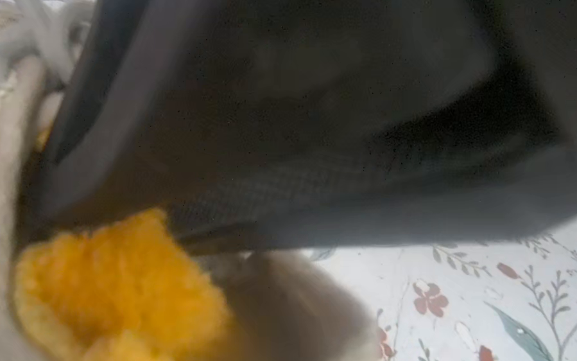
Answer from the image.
Give me the range from the camera to pixel (540, 297). [inches] -> 8.1 inches.
i need the depth for pixel (463, 252)
[inches] -> 8.2 inches.
what is distance of pixel (545, 252) to the camera
[inches] -> 8.8 inches.
